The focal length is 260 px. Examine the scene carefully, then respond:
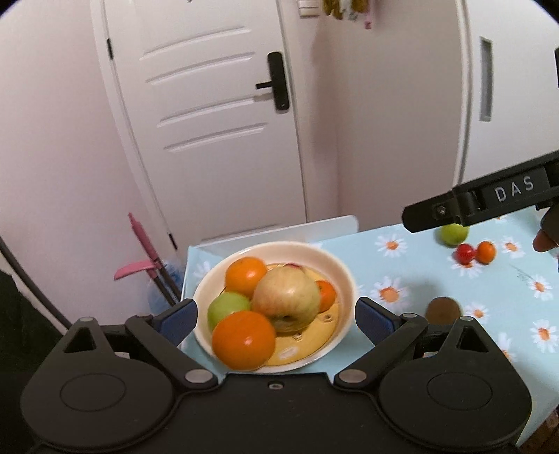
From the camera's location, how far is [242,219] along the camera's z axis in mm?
1387

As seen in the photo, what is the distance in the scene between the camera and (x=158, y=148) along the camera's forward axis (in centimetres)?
108.5

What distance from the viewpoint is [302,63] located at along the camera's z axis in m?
0.950

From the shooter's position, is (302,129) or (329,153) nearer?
(302,129)

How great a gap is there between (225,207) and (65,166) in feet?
2.756

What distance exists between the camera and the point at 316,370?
9.93 inches

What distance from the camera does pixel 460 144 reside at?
0.425 metres

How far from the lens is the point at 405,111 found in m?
0.586

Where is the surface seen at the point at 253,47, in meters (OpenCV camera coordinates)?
(-0.096, -0.832, 0.883)

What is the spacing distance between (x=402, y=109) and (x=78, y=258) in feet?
3.449

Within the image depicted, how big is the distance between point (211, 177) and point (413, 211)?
117.2 centimetres

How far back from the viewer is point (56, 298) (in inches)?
19.54

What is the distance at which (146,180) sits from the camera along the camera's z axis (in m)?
1.157

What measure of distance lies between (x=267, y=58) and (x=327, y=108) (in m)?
0.366

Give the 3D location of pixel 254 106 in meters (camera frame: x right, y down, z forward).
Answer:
(-0.098, -0.604, 1.047)

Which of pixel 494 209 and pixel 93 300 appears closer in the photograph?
pixel 494 209

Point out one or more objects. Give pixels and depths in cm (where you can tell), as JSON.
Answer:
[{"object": "big yellow apple", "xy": [286, 300], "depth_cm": 24.4}, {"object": "red tomato", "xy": [464, 253], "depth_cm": 32.1}, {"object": "brown kiwi", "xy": [444, 310], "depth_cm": 24.2}, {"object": "cream plate", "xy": [344, 276], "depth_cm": 31.4}, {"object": "small orange", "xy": [327, 295], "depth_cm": 29.8}, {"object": "green apple", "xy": [227, 307]}]

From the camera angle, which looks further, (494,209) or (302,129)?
(302,129)
